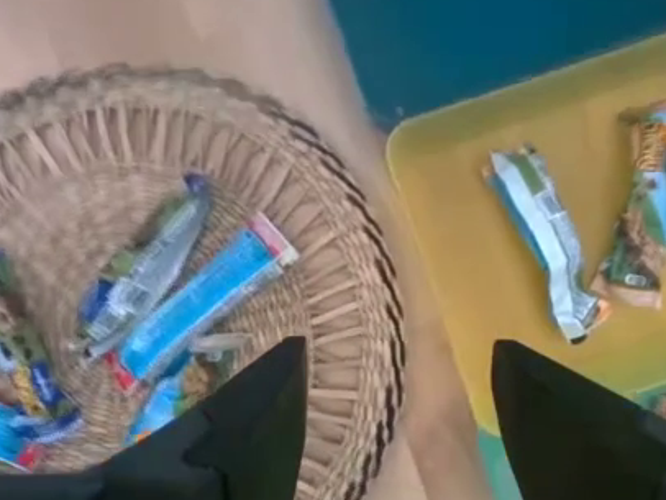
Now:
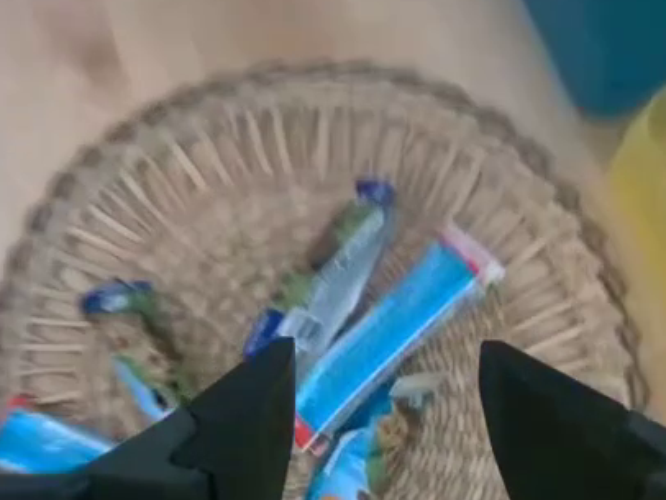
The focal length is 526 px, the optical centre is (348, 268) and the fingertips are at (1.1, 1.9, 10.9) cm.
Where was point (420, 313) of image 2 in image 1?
[226, 286]
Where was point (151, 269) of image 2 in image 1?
[7, 239]
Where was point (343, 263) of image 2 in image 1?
[163, 242]
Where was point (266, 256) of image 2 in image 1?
[109, 233]
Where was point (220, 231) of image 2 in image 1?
[69, 209]
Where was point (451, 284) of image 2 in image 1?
[254, 263]
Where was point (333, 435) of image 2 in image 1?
[153, 381]
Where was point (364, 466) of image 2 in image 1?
[172, 407]
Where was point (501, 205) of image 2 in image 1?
[304, 200]
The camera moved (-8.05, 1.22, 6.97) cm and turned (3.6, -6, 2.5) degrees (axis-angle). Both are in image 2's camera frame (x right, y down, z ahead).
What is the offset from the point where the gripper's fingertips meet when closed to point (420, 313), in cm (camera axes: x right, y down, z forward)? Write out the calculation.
In image 1: (226, 286)
Lens distortion: small
Without the rotation = (226, 286) rotated by (-3.6, 6, -2.5) degrees = (284, 323)
Disparity in x = 284 - 420 = -136 px
Pixels from centre = 284 - 348 = -64 px
Depth = (focal length · move right - pixels from centre · move ahead) / disparity = (526 · (-8.05) - (-64) · 6.97) / (-136) = (-4234.3 - (-446.08)) / (-136) = -3788.22 / (-136) = 27.9 cm
Right of the camera = (x - centre x) · depth / focal length = (420 - 348) · 27.9 / 526 = 3.8 cm
Down from the camera = (y - centre y) · depth / focal length = (313 - 268) · 27.9 / 526 = 2.4 cm
Offset = (right, down, depth) - fingertips = (3.8, 2.4, 27.9) - (1.1, 1.9, 10.9) = (2.7, 0.5, 17.0) cm
Would the fingertips close on that exact spot? no
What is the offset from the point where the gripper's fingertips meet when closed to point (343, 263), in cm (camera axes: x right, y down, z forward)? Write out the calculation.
In image 1: (163, 242)
Lens distortion: small
Without the rotation = (163, 242) rotated by (-3.6, 6, -2.5) degrees = (223, 282)
Disparity in x = 223 - 343 = -120 px
Pixels from centre = 223 - 348 = -125 px
Depth = (focal length · move right - pixels from centre · move ahead) / disparity = (526 · (-8.05) - (-125) · 6.97) / (-120) = (-4234.3 - (-871.25)) / (-120) = -3363.05 / (-120) = 28.0 cm
Right of the camera = (x - centre x) · depth / focal length = (343 - 348) · 28.0 / 526 = -0.3 cm
Down from the camera = (y - centre y) · depth / focal length = (263 - 268) · 28.0 / 526 = -0.3 cm
Offset = (right, down, depth) - fingertips = (-0.3, -0.3, 28.0) - (1.1, 1.9, 10.9) = (-1.4, -2.2, 17.1) cm
Would the fingertips close on that exact spot? no
